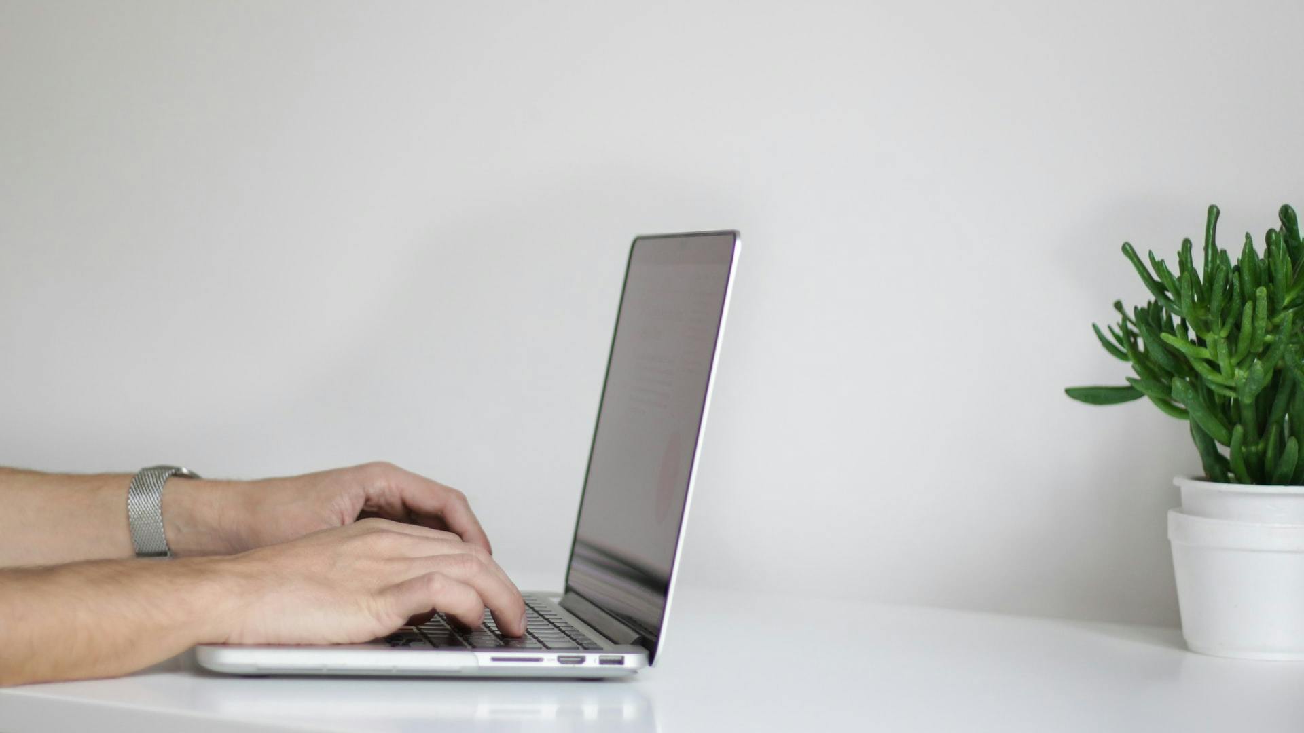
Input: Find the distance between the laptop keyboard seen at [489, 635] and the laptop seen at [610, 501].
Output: Around 13.5 cm
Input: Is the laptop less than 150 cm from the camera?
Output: Yes
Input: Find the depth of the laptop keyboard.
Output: Around 87.0 cm
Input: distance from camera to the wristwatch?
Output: Around 105.9 cm
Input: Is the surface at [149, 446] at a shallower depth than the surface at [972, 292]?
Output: No
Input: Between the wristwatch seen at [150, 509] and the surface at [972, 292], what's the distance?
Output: Around 50.0 cm
